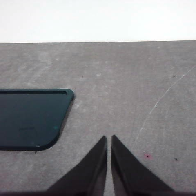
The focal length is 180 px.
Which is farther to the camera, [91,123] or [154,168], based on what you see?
[91,123]

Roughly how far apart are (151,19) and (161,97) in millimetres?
382

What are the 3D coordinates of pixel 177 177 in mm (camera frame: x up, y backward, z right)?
(-97, -221, 97)

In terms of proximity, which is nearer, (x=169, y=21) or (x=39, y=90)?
(x=39, y=90)

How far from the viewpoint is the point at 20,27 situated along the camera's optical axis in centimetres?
69.5

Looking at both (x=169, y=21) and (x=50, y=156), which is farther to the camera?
(x=169, y=21)

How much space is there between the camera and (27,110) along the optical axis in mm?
351

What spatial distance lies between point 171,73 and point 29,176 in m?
0.381

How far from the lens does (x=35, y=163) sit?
0.833ft

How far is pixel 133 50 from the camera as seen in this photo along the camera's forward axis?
605 millimetres

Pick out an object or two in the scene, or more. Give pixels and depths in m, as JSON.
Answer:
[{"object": "dark tray", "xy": [19, 118], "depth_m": 0.331}]

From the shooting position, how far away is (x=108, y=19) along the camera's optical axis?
2.127ft

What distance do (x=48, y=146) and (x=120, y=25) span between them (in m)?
0.525

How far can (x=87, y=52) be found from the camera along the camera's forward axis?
61.3 cm

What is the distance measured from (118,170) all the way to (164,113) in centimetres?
25.9

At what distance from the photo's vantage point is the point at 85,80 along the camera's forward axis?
0.448m

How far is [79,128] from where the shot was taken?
0.306m

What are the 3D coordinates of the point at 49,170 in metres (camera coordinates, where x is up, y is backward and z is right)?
(-0.094, -0.243, -0.062)
